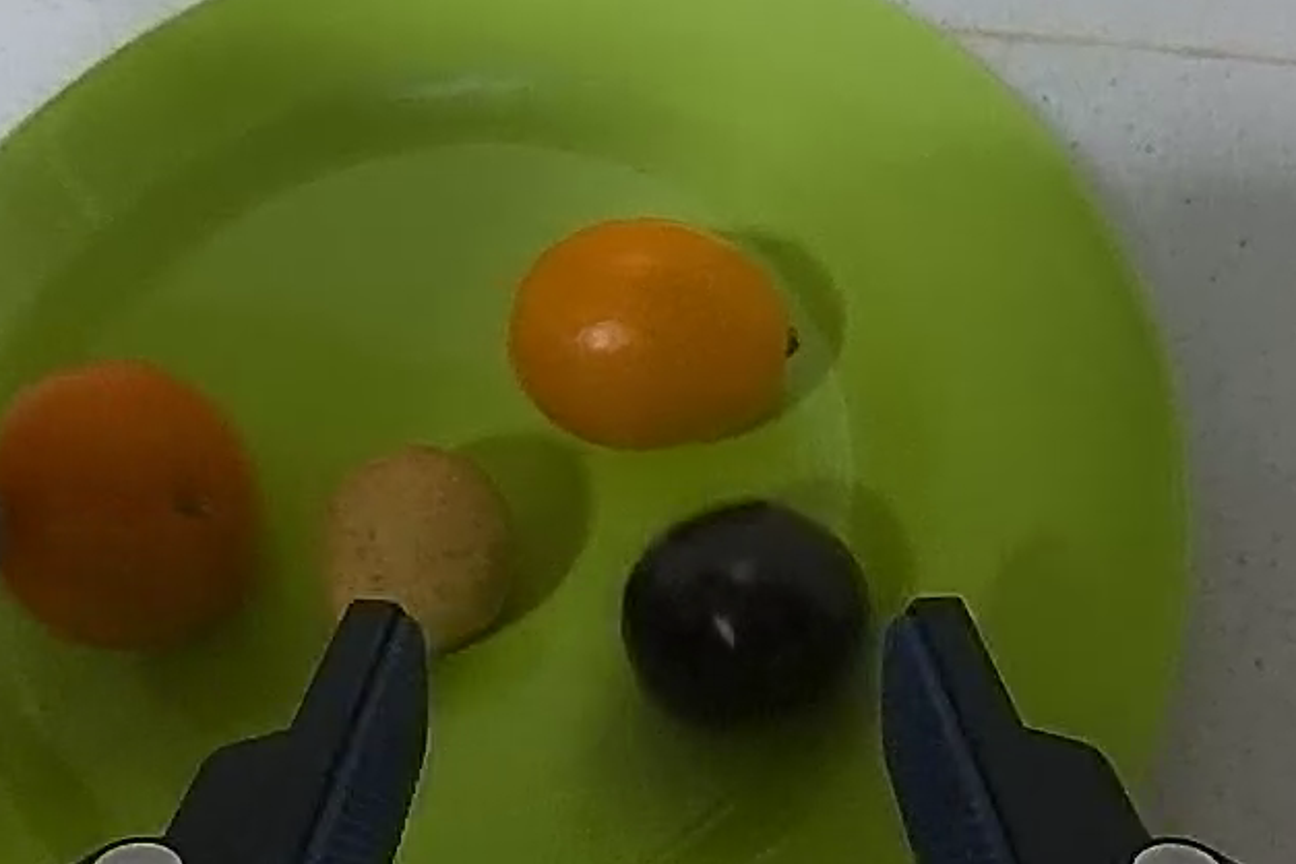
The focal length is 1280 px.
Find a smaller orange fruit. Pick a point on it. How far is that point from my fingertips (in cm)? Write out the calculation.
Where the fingertips would meet: pixel (662, 638), depth ≈ 12.9 cm
Smaller orange fruit: pixel (648, 331), depth ≈ 16.6 cm
Forward = object depth − fingertip depth = 16.6 − 12.9 = 3.7 cm
Right of the fingertips ≈ -0.2 cm
Down from the fingertips ≈ -3.1 cm
Straight-line distance = √(forward² + right² + down²) = √(3.7² + (-0.2)² + (-3.1)²) = 4.8 cm
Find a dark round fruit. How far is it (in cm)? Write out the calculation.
Position in the image: (745, 604)
Opposite edges: (623, 638), (867, 594)
Size in the image = √((867 − 623)² + (638 − 594)²) = 248 px
Real size ≈ 3.0 cm
Distance = focal length × real size / size in the image = 1280 × 3.0 / 248 = 15.5 cm
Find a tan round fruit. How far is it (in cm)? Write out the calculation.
Position in the image: (414, 536)
Opposite edges: (333, 498), (508, 586)
Size in the image = √((508 − 333)² + (586 − 498)²) = 196 px
Real size ≈ 2.6 cm
Distance = focal length × real size / size in the image = 1280 × 2.6 / 196 = 17.0 cm
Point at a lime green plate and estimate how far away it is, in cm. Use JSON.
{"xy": [1003, 317], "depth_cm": 17.6}
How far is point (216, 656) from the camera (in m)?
0.175
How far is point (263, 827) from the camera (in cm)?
8.2
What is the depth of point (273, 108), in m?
0.226
